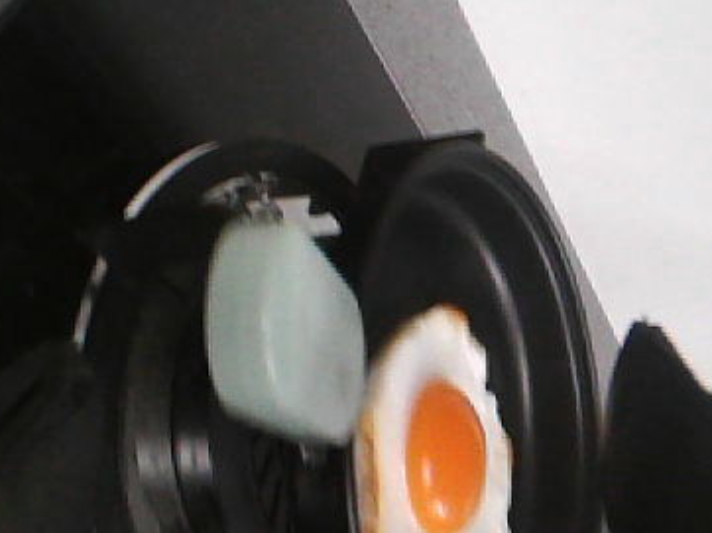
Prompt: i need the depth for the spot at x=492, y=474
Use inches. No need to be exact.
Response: 12

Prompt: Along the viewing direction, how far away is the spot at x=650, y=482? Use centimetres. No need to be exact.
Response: 11

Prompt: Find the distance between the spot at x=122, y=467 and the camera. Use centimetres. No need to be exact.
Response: 26

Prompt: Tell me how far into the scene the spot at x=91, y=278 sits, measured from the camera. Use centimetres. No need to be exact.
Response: 26

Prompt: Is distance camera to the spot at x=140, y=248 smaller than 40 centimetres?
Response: yes

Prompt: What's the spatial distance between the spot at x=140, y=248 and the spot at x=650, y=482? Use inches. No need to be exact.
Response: 6

